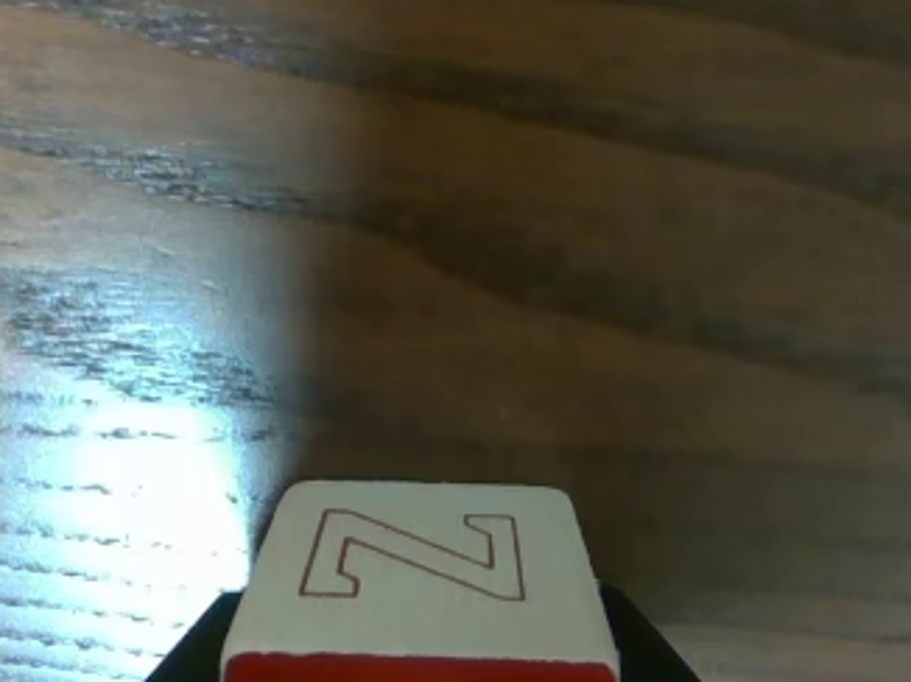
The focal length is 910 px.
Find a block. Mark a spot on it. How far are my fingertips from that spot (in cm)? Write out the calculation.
Where the fingertips would meet: at (400, 659), depth ≈ 9.5 cm
Block: at (420, 680), depth ≈ 6.8 cm
Forward = object depth − fingertip depth = 6.8 − 9.5 = -2.7 cm
Right of the fingertips ≈ 0.2 cm
Down from the fingertips ≈ -0.8 cm
Total distance = √(forward² + right² + down²) = √((-2.7)² + 0.2² + (-0.8)²) = 2.8 cm
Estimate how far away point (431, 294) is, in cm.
8.9
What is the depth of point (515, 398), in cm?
9.2
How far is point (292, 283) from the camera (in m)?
0.090
